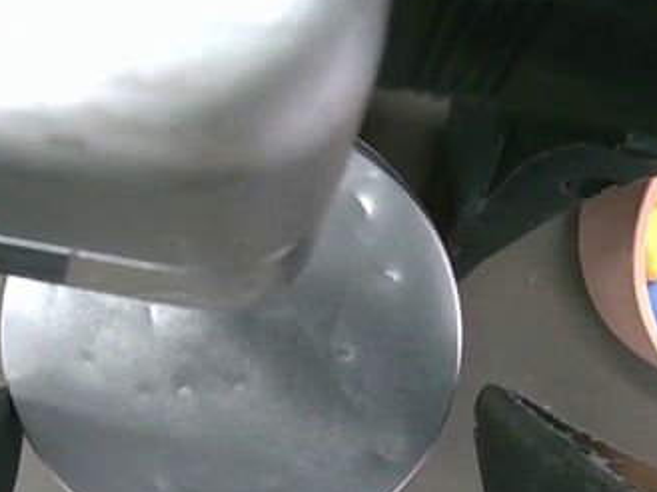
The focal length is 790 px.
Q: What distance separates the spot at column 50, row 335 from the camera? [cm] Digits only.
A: 13.5
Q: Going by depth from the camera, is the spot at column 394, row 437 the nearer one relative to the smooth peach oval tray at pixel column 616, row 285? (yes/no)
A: Yes
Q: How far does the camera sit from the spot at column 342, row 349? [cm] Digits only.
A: 13.8
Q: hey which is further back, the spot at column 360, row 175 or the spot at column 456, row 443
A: spot at column 456, row 443
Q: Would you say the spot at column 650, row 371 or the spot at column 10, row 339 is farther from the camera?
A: spot at column 650, row 371
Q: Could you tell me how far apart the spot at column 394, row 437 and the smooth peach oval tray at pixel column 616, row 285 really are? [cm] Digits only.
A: 6.4
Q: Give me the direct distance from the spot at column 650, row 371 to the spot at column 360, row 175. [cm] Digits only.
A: 11.5
